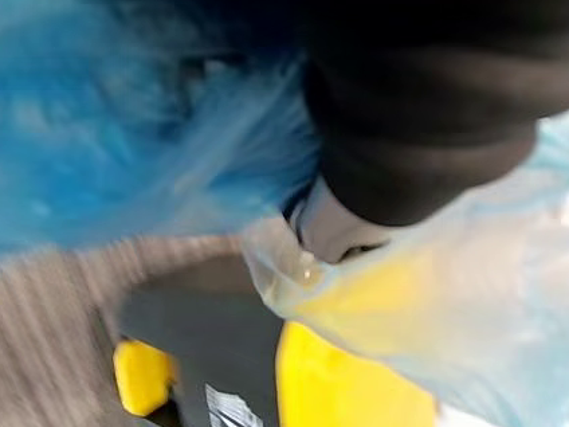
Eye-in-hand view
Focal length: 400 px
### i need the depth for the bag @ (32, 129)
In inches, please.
3.5 inches

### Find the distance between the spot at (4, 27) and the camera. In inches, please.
3.1 inches

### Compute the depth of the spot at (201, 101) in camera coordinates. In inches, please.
3.4 inches

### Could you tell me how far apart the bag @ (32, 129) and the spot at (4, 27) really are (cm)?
2.1 centimetres

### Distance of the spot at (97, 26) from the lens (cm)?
7.8 centimetres

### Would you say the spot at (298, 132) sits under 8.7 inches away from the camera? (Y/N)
Y

